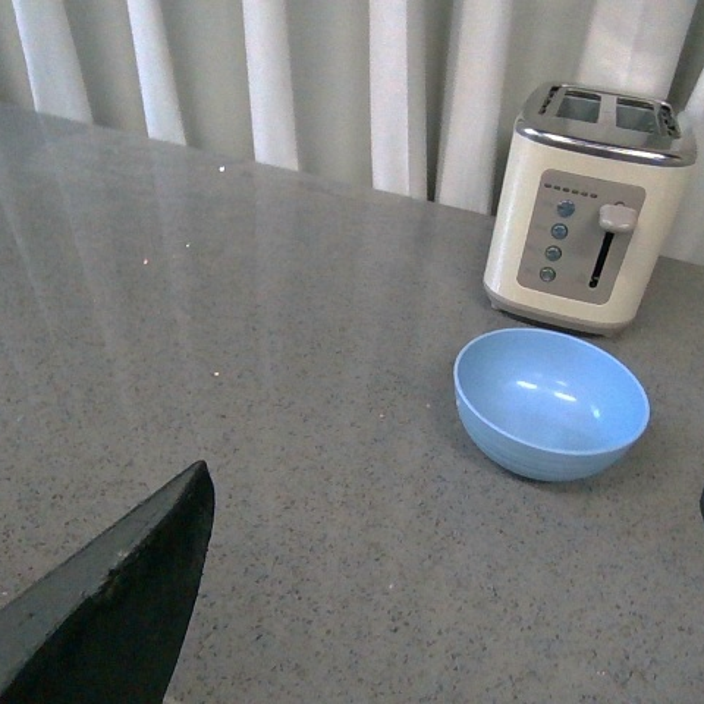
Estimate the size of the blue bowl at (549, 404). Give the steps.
Actual size: about 13.5 cm
Edges: (458, 404), (649, 404)
Size in pixels = 649 - 458 = 191 px
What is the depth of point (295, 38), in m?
0.785
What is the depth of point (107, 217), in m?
0.706
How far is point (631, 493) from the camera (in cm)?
41.8
